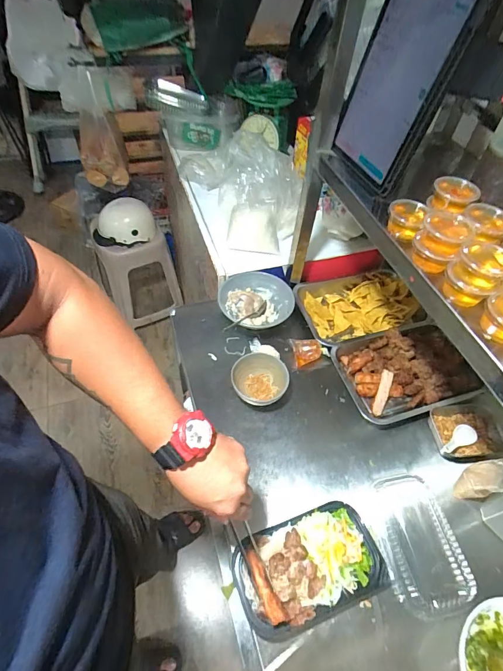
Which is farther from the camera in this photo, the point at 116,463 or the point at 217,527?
the point at 116,463

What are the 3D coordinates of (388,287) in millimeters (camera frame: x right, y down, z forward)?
(361, -126, 969)

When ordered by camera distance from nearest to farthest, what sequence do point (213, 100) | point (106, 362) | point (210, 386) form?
point (106, 362)
point (210, 386)
point (213, 100)

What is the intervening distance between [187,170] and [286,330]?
23.26 inches

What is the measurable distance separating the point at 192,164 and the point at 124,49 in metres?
0.365

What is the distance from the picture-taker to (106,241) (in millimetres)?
1576

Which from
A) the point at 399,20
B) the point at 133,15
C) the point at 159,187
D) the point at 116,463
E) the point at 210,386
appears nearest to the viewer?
the point at 399,20

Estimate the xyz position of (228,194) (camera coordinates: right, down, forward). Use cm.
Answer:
(-6.3, -38.7, 102.6)

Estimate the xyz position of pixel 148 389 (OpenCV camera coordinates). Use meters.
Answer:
(-0.115, 0.061, 0.418)

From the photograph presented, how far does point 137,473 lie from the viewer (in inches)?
58.90

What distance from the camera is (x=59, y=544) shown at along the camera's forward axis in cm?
30.8

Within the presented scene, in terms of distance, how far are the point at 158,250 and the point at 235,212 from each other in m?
0.847

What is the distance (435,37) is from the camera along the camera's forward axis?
54.9 centimetres

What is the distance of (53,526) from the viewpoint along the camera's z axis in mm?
308

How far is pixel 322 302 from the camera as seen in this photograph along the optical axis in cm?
96.1

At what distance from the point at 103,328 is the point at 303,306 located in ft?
1.973

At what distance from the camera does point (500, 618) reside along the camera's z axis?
544 millimetres

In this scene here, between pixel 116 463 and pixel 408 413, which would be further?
pixel 116 463

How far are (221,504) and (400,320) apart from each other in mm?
669

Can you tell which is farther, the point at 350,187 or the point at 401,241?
the point at 350,187

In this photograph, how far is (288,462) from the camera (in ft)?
2.309

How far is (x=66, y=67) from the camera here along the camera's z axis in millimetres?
1232

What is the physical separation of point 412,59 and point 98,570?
2.640ft
